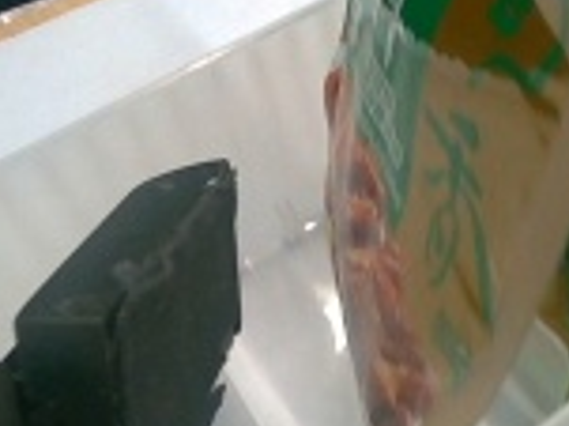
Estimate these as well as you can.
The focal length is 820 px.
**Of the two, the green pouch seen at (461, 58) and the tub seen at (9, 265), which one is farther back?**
The tub

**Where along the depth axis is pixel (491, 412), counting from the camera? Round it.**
Approx. 27 cm

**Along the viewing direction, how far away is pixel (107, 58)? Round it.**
Approx. 42 cm

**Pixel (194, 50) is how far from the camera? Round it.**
Approx. 41 cm

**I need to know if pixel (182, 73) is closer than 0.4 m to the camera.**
Yes

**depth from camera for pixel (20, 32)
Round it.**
Approx. 45 cm

